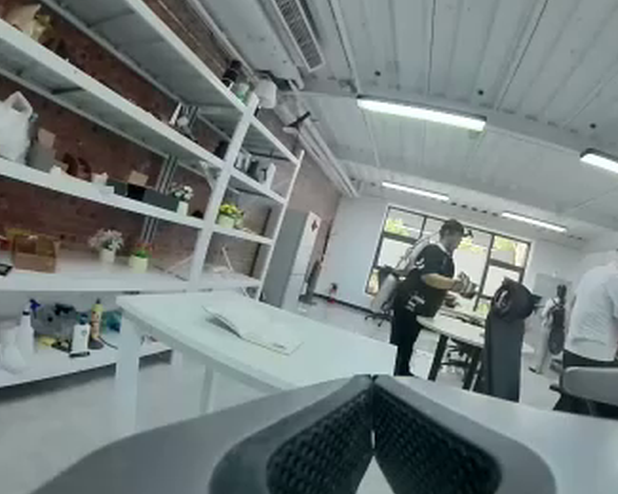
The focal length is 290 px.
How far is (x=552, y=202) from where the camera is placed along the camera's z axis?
3.504 meters

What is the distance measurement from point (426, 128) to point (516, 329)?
2890 millimetres

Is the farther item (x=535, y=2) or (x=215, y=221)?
(x=215, y=221)

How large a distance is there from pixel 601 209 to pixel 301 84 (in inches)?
188.03

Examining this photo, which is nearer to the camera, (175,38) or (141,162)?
(175,38)

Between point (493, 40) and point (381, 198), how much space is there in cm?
397.6

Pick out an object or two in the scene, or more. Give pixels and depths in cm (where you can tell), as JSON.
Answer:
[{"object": "notebook", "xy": [251, 325]}, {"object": "white table", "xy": [337, 346], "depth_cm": 94.8}]

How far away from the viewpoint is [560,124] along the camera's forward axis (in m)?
2.012

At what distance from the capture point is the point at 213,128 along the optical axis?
2.536 metres

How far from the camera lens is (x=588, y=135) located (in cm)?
192.6

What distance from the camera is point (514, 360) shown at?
0.980m

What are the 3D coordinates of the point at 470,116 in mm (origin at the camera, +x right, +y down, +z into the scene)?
(1351, -1137, 2066)

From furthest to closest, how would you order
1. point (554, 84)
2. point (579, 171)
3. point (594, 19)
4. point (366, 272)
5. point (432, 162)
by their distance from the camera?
1. point (366, 272)
2. point (432, 162)
3. point (579, 171)
4. point (554, 84)
5. point (594, 19)

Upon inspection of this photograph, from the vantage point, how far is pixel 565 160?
246.5 cm

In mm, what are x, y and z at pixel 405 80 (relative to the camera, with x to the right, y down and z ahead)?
(908, -1664, 2474)

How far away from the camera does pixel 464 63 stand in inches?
75.78

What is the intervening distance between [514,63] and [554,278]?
15.232ft

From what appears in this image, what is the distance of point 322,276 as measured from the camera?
18.775 ft
